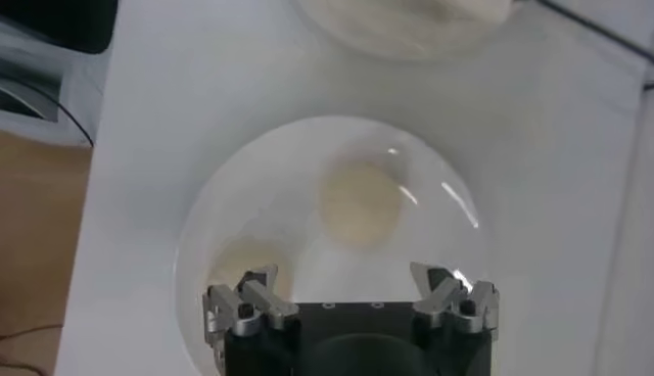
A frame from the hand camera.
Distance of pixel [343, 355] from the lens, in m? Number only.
0.130
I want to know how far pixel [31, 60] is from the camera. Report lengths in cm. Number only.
74.8
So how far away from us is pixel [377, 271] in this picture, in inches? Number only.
13.9
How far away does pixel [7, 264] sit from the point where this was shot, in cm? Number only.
99.5
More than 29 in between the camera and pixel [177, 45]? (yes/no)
no
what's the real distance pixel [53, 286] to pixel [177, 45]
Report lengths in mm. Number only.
1081
